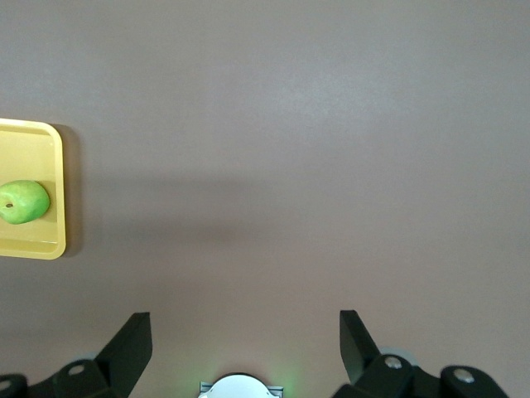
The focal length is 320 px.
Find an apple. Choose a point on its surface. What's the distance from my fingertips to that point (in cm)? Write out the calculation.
Where the fingertips would meet: at (245, 317), depth ≈ 16.4 cm
Apple: at (25, 201), depth ≈ 56.3 cm
Ahead = object depth - fingertip depth = 56.3 - 16.4 = 39.9 cm
Right of the fingertips ≈ -41.8 cm
Down from the fingertips ≈ -5.8 cm
Total distance = sqrt(ahead^2 + right^2 + down^2) = sqrt(39.9^2 + (-41.8)^2 + (-5.8)^2) = 58.1 cm
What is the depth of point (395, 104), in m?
0.585
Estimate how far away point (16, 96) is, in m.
0.591
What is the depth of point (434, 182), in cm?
61.5
